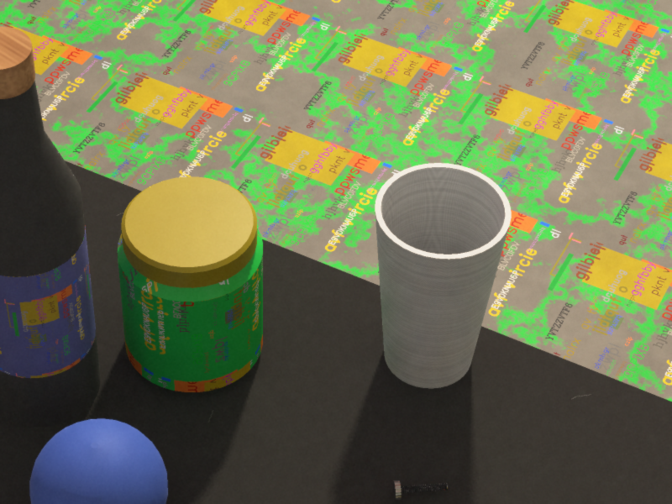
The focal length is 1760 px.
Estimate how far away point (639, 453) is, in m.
0.92
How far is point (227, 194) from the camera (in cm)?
90.9
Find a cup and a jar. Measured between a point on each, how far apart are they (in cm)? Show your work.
Cup: at (432, 285), depth ≈ 87.8 cm
Jar: at (191, 284), depth ≈ 87.8 cm
Difference across the image ≈ 12.0 cm
Depth difference = 87.8 - 87.8 = 0.0 cm
Total distance = √(difference across the image² + depth difference²) = √(12.0² + 0.0²) = 12.0 cm
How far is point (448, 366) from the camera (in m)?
0.94
